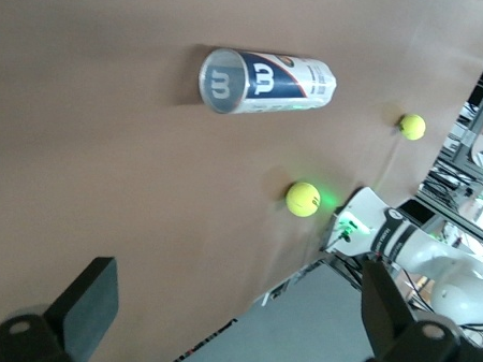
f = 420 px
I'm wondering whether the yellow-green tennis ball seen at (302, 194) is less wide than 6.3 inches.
yes

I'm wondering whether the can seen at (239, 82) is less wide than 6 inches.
yes

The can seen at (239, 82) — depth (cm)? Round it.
48 centimeters

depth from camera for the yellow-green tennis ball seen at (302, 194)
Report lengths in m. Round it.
0.81 meters

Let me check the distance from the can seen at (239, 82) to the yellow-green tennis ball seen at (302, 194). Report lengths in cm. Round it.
39 centimeters

